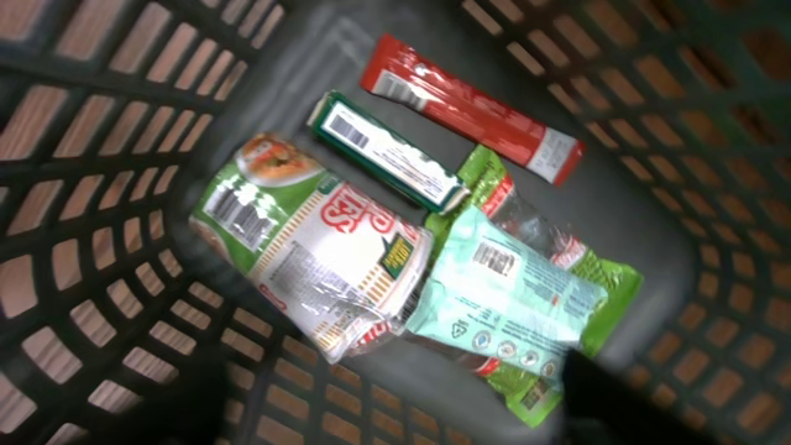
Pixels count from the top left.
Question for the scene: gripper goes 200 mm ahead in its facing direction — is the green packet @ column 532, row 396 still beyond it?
No.
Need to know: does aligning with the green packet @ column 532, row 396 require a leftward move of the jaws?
No.
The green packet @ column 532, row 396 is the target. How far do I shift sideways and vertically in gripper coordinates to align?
Right by 106 mm; down by 185 mm.
